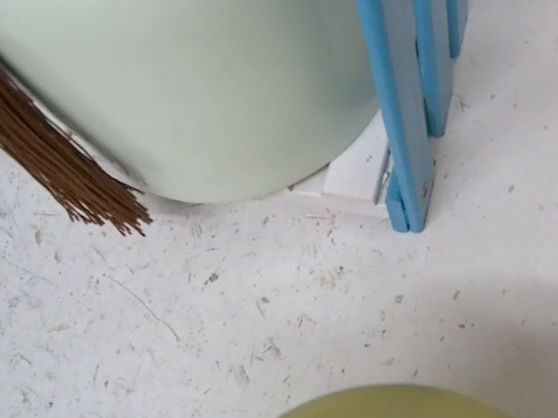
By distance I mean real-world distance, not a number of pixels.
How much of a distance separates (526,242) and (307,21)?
0.327 ft

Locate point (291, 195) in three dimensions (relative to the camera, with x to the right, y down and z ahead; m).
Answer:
(0.006, -0.004, 0.197)

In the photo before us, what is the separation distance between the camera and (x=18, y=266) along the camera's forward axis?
9.26 inches

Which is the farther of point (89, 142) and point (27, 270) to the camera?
point (27, 270)

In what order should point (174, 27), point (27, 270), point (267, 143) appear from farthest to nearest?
point (27, 270), point (267, 143), point (174, 27)

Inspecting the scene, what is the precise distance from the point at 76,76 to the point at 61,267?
0.10 metres

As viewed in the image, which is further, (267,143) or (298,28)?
(267,143)

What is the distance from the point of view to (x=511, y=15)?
222 mm

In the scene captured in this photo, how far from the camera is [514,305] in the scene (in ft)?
0.56

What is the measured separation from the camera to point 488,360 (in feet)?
0.54

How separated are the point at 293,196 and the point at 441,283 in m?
0.06

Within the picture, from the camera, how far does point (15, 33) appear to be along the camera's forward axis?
0.14 meters

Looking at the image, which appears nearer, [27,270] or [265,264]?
[265,264]

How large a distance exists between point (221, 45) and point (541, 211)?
0.12 m

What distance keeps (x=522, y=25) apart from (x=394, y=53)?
0.12 metres

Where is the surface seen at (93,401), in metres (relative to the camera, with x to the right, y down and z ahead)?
(-0.064, 0.065, 0.200)

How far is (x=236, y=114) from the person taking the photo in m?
0.16

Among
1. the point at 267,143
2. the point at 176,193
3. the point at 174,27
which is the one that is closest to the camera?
the point at 174,27

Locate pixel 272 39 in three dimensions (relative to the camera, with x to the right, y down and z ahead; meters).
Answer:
(0.000, -0.038, 0.145)

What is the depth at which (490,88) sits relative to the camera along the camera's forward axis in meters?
0.21

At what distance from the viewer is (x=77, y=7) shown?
0.438ft

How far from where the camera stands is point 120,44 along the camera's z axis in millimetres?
140

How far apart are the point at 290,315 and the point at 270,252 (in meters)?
0.03
